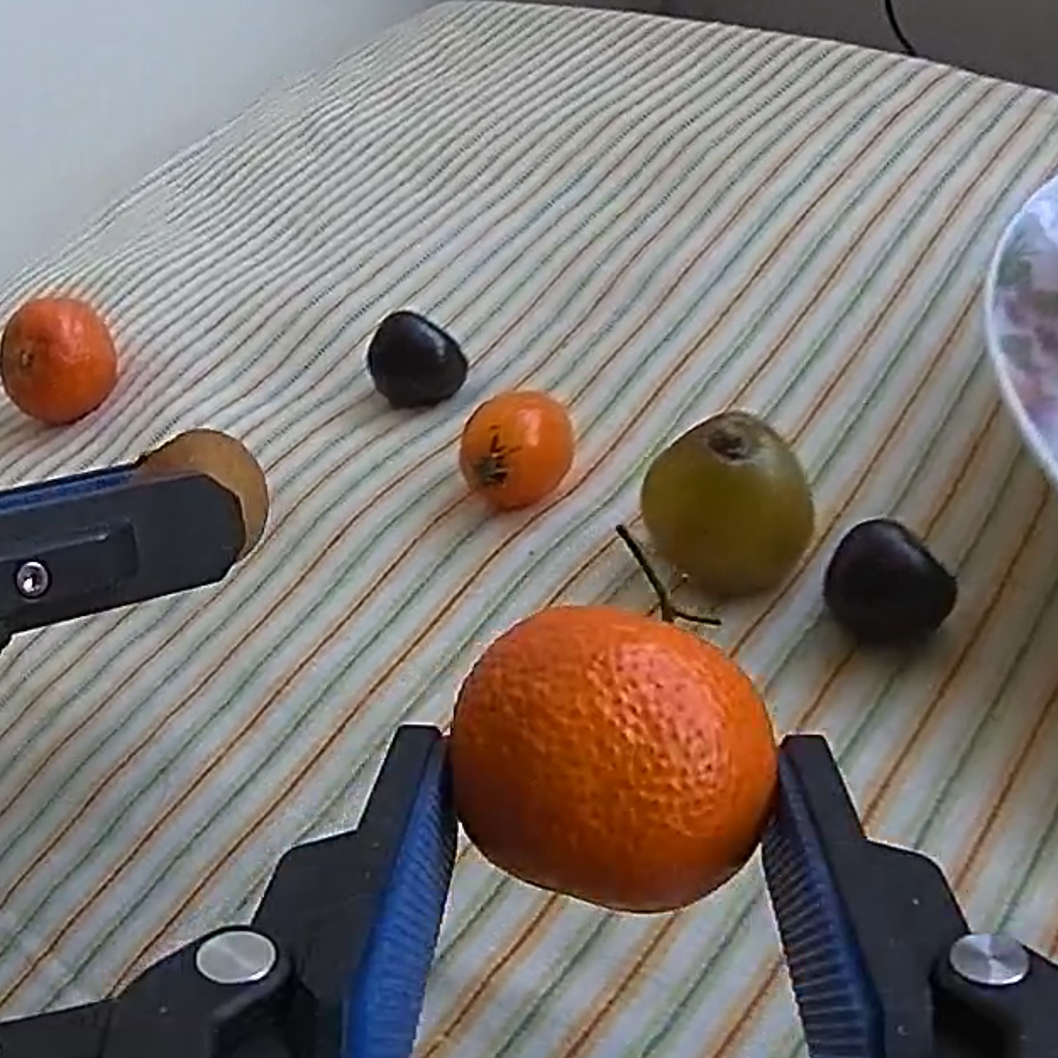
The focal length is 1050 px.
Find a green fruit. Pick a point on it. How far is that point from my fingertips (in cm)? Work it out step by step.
Where the fingertips would meet: pixel (605, 785), depth ≈ 12.9 cm
Green fruit: pixel (725, 493), depth ≈ 19.1 cm
Ahead = object depth − fingertip depth = 19.1 − 12.9 = 6.2 cm
Right of the fingertips ≈ 2.3 cm
Down from the fingertips ≈ -3.7 cm
Distance = √(ahead² + right² + down²) = √(6.2² + 2.3² + (-3.7)²) = 7.6 cm
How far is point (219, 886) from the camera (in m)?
0.176
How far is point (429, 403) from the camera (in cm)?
27.1
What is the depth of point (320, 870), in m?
0.090
